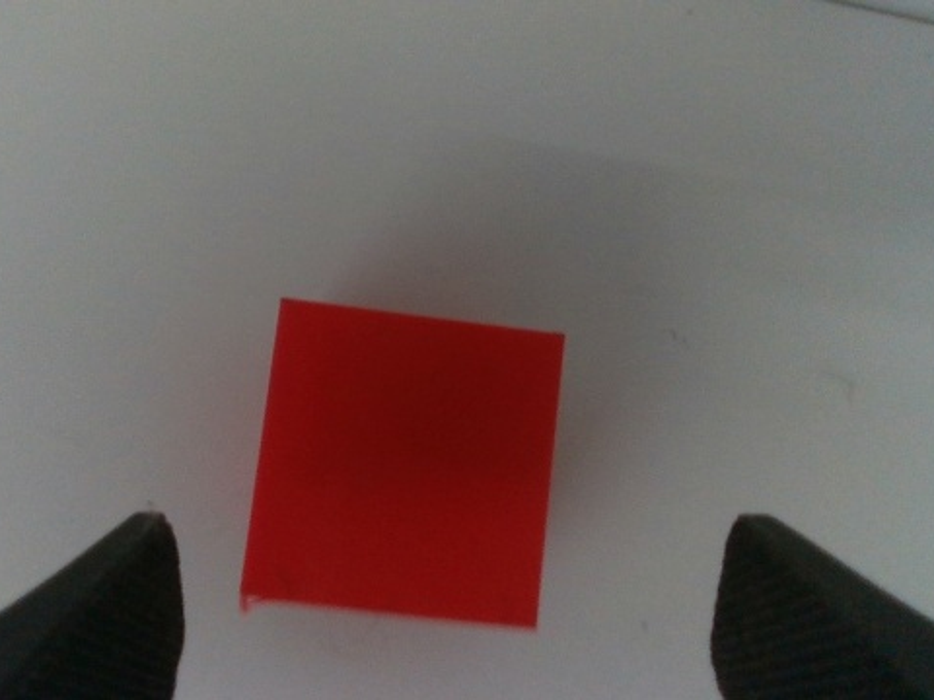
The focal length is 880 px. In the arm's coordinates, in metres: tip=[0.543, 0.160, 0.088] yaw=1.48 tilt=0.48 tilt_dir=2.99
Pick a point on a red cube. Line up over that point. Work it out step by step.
Red cube: at (401, 496)
Going straight down, the gripper lands at: (431, 554)
Gap right in the image ≈ -0.006 m
Gap up in the image ≈ 0.010 m
Image right, in the arm's axes = (cos(yaw), sin(yaw)) = (cos(1.48), sin(1.48)) = (0.091, 0.996)
Image up, in the arm's axes = (-sin(yaw), cos(yaw)) = (-0.996, 0.091)
Move = gap right · image right + gap up · image up = -0.006 · (0.091, 0.996) + 0.010 · (-0.996, 0.091) = (-0.011, -0.005) m
Goal = tip + move = (0.543, 0.160) + (-0.011, -0.005) = (0.532, 0.155) m
Distance to move = √((-0.011)² + (-0.005)²) = 0.012 m
Lined up already (within 0.02 m)? 0.012 < 0.02, so yes
